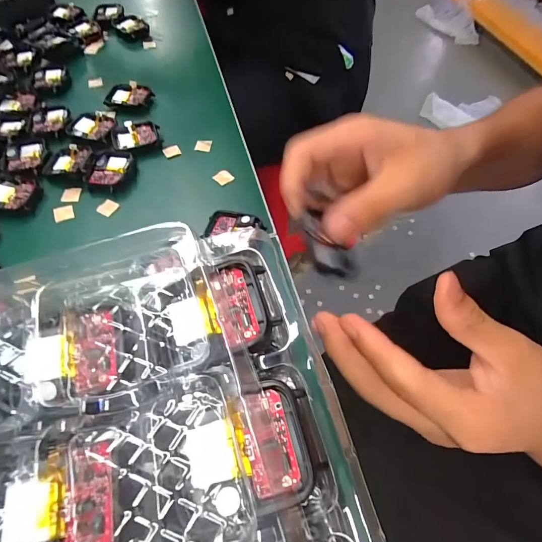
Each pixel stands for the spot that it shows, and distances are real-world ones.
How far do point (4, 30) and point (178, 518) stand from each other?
0.59 m

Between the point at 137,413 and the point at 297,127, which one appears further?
the point at 297,127

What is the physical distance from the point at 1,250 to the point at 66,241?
0.05m

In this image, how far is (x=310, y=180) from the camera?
209mm

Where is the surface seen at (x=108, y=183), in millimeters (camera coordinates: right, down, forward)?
(-144, -77, 300)

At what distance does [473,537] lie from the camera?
0.26m

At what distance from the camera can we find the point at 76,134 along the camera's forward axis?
13.22 inches

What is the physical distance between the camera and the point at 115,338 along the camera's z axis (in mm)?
129

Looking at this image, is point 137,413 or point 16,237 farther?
point 16,237

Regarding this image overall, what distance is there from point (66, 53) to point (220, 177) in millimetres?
281

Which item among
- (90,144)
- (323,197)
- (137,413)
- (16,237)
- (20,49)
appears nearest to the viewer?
(137,413)

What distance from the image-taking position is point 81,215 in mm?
294

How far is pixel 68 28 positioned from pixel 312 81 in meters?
0.38

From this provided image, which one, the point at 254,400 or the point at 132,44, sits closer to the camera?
the point at 254,400

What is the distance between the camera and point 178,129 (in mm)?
352

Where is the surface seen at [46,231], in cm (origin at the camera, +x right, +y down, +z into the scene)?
(-18.8, -3.3, 28.4)

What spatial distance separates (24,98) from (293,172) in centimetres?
34.4

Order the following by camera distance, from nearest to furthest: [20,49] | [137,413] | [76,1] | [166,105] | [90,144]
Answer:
[137,413] → [90,144] → [166,105] → [20,49] → [76,1]

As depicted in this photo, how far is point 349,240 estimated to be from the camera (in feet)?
0.67

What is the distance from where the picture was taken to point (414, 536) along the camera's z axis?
0.26 meters

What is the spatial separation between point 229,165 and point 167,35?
11.98 inches

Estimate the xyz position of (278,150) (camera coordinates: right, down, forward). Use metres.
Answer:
(0.017, -0.256, 0.720)

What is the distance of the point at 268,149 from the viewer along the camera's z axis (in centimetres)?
71.2
